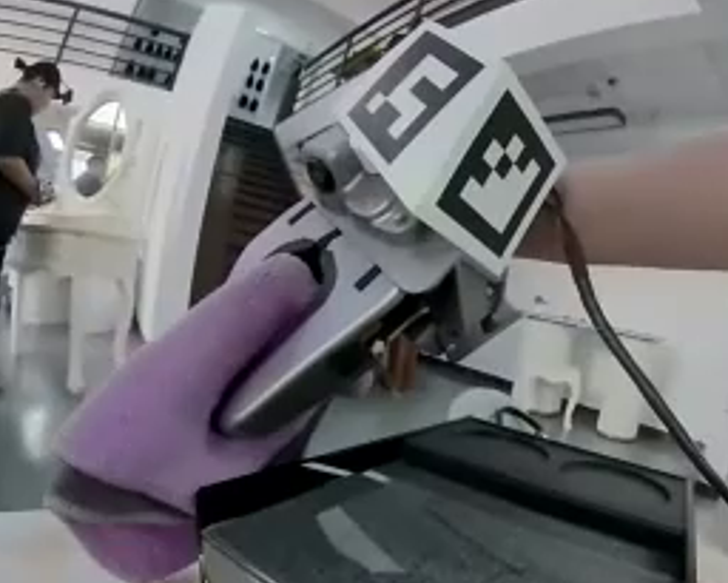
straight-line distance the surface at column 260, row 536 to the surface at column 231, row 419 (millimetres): 51
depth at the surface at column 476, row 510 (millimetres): 207
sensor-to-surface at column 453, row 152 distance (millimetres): 148
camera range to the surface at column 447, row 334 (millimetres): 212
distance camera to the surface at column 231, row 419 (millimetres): 183
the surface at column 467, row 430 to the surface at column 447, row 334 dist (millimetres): 140
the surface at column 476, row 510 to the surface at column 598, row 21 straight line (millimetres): 2672
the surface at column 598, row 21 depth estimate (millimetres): 2004
